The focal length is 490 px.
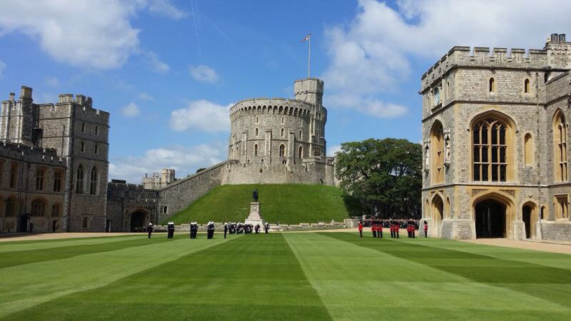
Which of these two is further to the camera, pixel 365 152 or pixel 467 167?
pixel 365 152

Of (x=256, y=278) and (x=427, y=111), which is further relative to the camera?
(x=427, y=111)

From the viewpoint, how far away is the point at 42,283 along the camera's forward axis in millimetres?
12797

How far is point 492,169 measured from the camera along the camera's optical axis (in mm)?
36938

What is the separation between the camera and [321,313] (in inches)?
371

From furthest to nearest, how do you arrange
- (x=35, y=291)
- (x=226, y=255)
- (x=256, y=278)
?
(x=226, y=255), (x=256, y=278), (x=35, y=291)

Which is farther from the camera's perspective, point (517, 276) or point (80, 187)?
point (80, 187)

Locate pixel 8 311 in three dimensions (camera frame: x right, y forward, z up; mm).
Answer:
(-5260, 9367, -2874)

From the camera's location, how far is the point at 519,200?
1419 inches

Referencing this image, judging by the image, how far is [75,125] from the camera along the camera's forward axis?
60.5m

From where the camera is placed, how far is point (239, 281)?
43.4 ft

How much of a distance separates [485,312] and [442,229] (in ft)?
96.9

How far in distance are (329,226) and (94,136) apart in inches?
1272

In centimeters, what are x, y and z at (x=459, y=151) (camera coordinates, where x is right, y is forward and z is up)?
(1281, 3641, 68)

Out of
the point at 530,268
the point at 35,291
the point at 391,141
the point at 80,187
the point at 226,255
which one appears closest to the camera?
the point at 35,291

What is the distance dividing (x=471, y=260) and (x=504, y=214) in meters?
21.3

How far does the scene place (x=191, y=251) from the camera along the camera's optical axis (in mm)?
23312

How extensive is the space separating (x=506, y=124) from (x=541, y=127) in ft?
7.84

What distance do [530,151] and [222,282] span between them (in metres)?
31.0

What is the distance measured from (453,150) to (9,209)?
43.9 meters

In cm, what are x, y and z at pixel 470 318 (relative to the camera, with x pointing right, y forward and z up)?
(344, 916, -293)

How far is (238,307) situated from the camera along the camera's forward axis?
9.88 m

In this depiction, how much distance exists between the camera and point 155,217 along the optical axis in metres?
77.2
